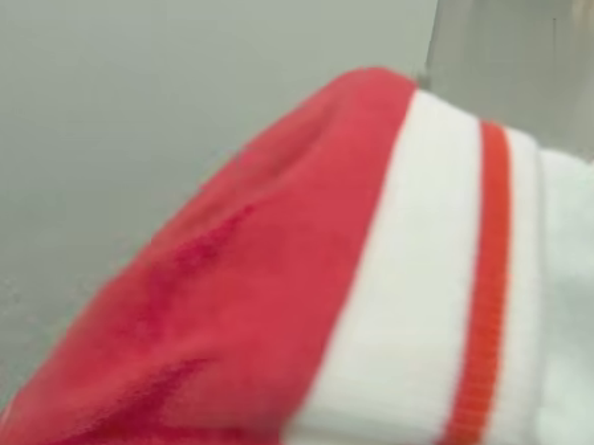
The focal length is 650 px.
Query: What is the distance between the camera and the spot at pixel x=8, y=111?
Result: 61.9 cm
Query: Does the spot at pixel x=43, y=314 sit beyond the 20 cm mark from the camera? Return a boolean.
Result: true
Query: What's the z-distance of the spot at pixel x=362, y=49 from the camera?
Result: 94.0 cm
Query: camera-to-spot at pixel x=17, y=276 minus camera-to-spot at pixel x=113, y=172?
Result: -38.7 cm
